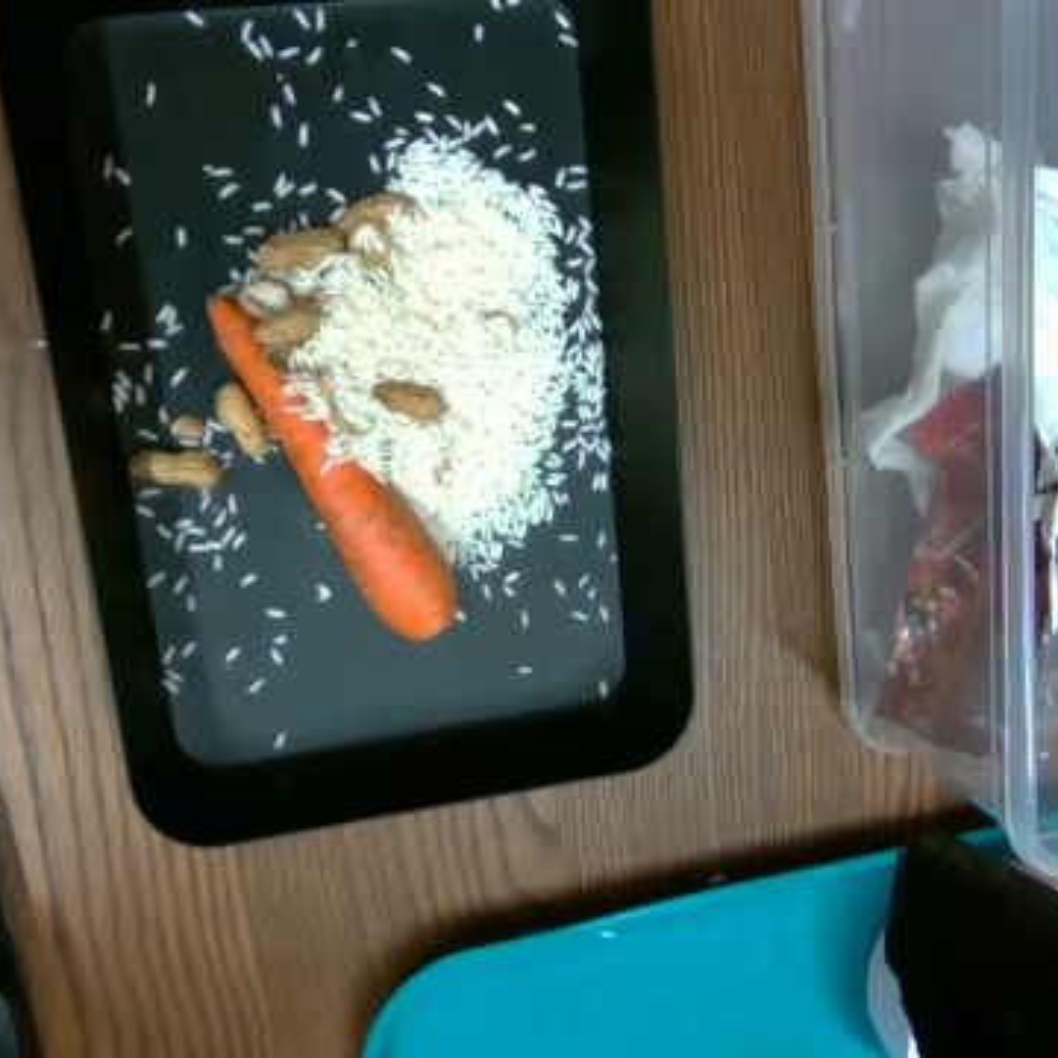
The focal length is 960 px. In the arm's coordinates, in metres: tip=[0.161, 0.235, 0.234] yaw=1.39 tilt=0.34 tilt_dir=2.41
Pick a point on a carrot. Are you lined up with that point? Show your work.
Carrot: pixel (395, 562)
Where the gripper would land: (312, 518)
Offset right in the picture ≈ 0.026 m
Offset up in the picture ≈ -0.013 m
Picture right, in the arm's axes = (cos(yaw), sin(yaw)) = (cos(1.39), sin(1.39)) = (0.180, 0.984)
Picture up, in the arm's axes = (-sin(yaw), cos(yaw)) = (-0.984, 0.180)
Move = offset right × picture right + offset up × picture up = 0.026 × (0.180, 0.984) + (-0.013) × (-0.984, 0.180) = (0.017, 0.023) m
Goal = tip + move = (0.161, 0.235) + (0.017, 0.023) = (0.178, 0.258) m
Distance to move = √(0.017² + 0.023²) = 0.029 m
Lined up (within 0.02 m)? 0.029 ≥ 0.02, so no
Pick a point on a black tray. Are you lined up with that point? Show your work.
Black tray: pixel (545, 695)
Where the gripper would land: (312, 518)
Offset right in the picture ≈ 0.085 m
Offset up in the picture ≈ -0.069 m
Picture right, in the arm's axes = (cos(yaw), sin(yaw)) = (cos(1.39), sin(1.39)) = (0.180, 0.984)
Picture up, in the arm's axes = (-sin(yaw), cos(yaw)) = (-0.984, 0.180)
Move = offset right × picture right + offset up × picture up = 0.085 × (0.180, 0.984) + (-0.069) × (-0.984, 0.180) = (0.083, 0.071) m
Goal = tip + move = (0.161, 0.235) + (0.083, 0.071) = (0.244, 0.306) m
Distance to move = √(0.083² + 0.071²) = 0.109 m
Lined up (within 0.02 m)? 0.109 ≥ 0.02, so no
